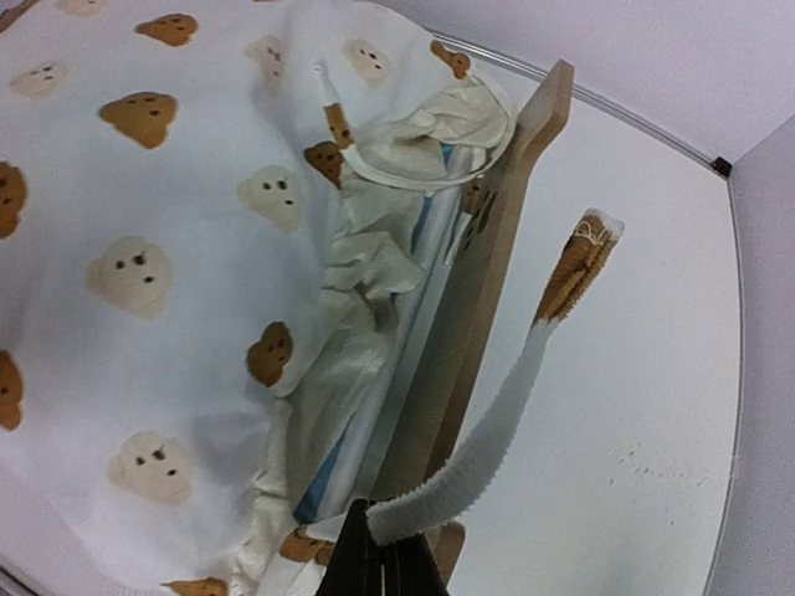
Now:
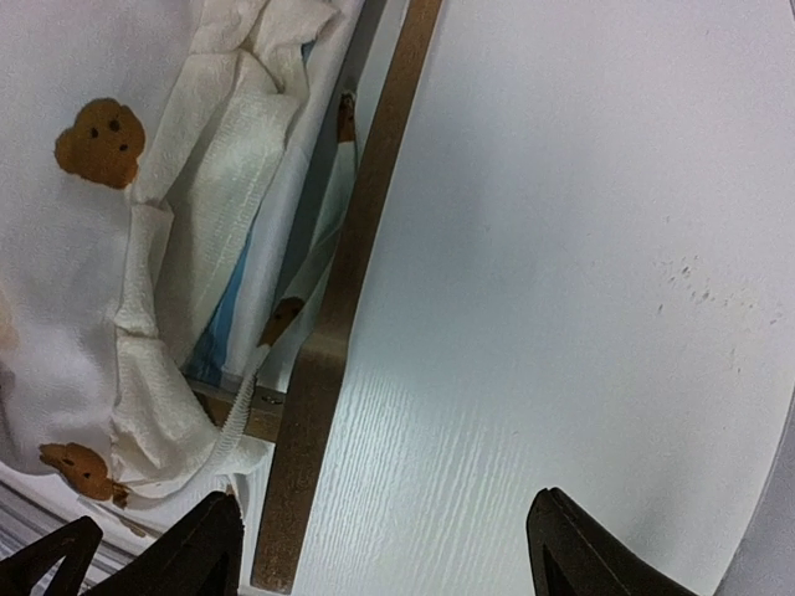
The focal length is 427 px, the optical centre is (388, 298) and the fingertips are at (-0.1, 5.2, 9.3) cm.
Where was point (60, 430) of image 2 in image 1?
[205, 566]
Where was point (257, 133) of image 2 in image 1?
[359, 355]
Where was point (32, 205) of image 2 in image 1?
[227, 396]
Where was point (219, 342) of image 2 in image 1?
[313, 506]
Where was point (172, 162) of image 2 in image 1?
[301, 369]
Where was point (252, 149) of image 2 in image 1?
[353, 366]
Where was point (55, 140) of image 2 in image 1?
[248, 350]
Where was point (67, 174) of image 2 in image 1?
[249, 376]
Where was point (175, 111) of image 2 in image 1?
[310, 332]
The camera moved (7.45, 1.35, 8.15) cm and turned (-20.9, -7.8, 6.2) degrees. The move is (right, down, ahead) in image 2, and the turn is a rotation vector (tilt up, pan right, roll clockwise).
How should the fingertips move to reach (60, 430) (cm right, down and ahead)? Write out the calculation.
Same point in image 1: (205, 566)
Lens distortion: too large to triangulate
Estimated depth ≈ 12.6 cm
Right of the camera ≈ -12.7 cm
Down from the camera ≈ 5.1 cm
Offset = (right, down, depth) − fingertips = (-12.7, 5.1, 12.6) − (-0.1, 5.2, 9.3) = (-12.6, -0.1, 3.3) cm
Would the fingertips close on that exact spot? no
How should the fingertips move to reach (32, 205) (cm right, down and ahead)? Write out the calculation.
Same point in image 1: (227, 396)
Lens distortion: too large to triangulate
Estimated depth ≈ 10.8 cm
Right of the camera ≈ -12.1 cm
Down from the camera ≈ -3.2 cm
Offset = (right, down, depth) − fingertips = (-12.1, -3.2, 10.8) − (-0.1, 5.2, 9.3) = (-12.0, -8.4, 1.5) cm
Would the fingertips close on that exact spot? no
